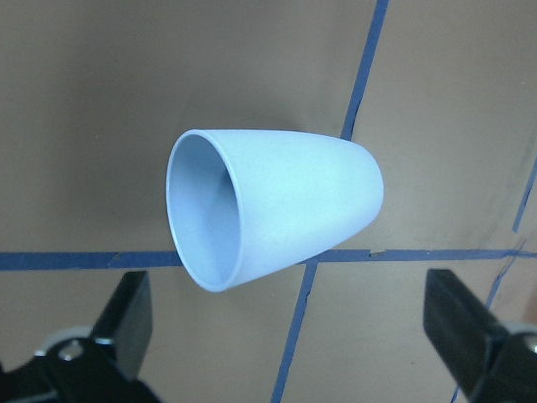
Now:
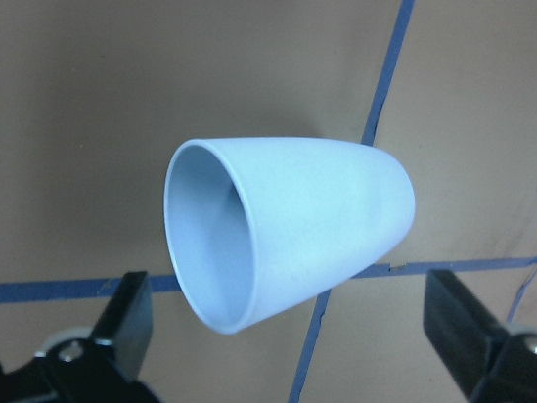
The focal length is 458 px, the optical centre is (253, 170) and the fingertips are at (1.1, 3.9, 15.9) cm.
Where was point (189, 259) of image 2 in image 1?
[187, 234]
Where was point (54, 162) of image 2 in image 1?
[73, 151]
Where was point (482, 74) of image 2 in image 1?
[450, 81]
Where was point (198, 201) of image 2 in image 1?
[195, 184]
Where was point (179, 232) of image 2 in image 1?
[179, 210]
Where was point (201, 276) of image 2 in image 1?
[198, 248]
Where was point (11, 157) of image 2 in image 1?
[37, 146]
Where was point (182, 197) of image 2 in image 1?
[182, 180]
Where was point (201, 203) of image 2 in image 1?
[198, 187]
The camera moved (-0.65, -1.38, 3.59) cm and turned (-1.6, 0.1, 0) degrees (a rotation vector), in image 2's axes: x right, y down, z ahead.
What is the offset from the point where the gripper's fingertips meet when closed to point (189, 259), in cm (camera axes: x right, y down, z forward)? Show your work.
Match in image 1: (187, 234)
Lens distortion: small
Corrected for the turn = (187, 234) rotated by (1.6, -0.1, 0) degrees = (186, 221)
Shift in y = 221 - 259 = -38 px
Pixels from centre = 221 - 170 = 51 px
Depth = (focal length · move down - pixels from centre · move ahead) / shift = (458 · (-1.38) - 51 · 3.59) / (-38) = (-632.04 - 183.09) / (-38) = -815.13 / (-38) = 21.5 cm
Right of the camera = (x - centre x) · depth / focal length = (189 - 253) · 21.5 / 458 = -3.0 cm
Down from the camera = (y - centre y) · depth / focal length = (259 - 170) · 21.5 / 458 = 4.2 cm
Offset = (right, down, depth) - fingertips = (-3.0, 4.2, 21.5) - (1.1, 3.9, 15.9) = (-4.1, 0.3, 5.6) cm
Would closing now pinch that exact spot? no
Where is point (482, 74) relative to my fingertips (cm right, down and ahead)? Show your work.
Match in image 1: (450, 81)
Lens distortion: small
Corrected for the turn = (450, 81) rotated by (1.6, -0.1, 0) degrees = (450, 68)
Shift in x = 450 - 482 = -32 px
Pixels from centre = 450 - 253 = 197 px
Depth = (focal length · move right - pixels from centre · move ahead) / shift = (458 · (-0.65) - 197 · 3.59) / (-32) = (-297.7 - 707.23) / (-32) = -1004.93 / (-32) = 31.4 cm
Right of the camera = (x - centre x) · depth / focal length = (482 - 253) · 31.4 / 458 = 15.7 cm
Down from the camera = (y - centre y) · depth / focal length = (74 - 170) · 31.4 / 458 = -6.6 cm
Offset = (right, down, depth) - fingertips = (15.7, -6.6, 31.4) - (1.1, 3.9, 15.9) = (14.6, -10.5, 15.5) cm
Would closing now pinch that exact spot? no
